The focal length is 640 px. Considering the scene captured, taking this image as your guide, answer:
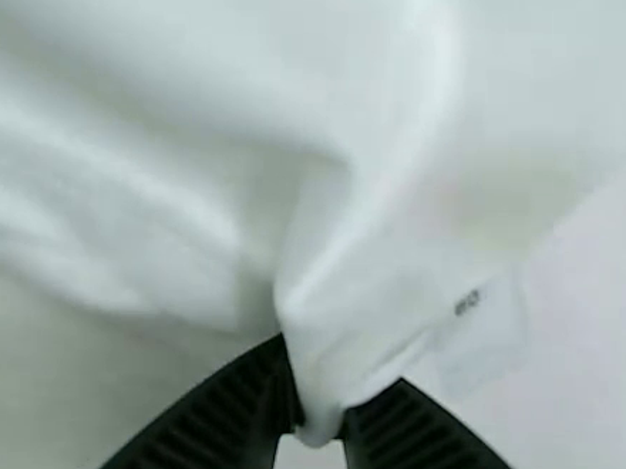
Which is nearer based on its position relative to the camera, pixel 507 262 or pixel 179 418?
pixel 179 418

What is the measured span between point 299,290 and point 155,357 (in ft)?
0.115

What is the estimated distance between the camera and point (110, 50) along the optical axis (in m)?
0.130

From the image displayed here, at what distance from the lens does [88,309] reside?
126 mm

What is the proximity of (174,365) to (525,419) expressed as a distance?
79 millimetres

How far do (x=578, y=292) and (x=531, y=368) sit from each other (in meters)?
0.022

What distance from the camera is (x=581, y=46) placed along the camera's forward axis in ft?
0.393

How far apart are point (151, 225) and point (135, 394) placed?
0.121 feet

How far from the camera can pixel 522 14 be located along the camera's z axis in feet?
0.392

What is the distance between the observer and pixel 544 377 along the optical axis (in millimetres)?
137

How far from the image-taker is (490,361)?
0.533 feet

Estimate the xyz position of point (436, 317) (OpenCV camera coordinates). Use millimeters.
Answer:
(29, 20, 151)

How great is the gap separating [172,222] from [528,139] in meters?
0.081

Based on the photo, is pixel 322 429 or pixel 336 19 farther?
pixel 322 429

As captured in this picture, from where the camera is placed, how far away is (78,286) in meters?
0.124

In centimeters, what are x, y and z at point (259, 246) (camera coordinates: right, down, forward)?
(-1.2, 0.3, 14.9)

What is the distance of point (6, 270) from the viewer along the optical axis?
4.81 inches

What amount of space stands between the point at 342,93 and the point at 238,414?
69 millimetres

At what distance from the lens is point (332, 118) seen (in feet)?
0.450

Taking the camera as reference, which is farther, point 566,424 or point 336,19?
point 566,424

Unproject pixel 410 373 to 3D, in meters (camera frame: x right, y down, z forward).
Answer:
(0.025, 0.035, 0.161)
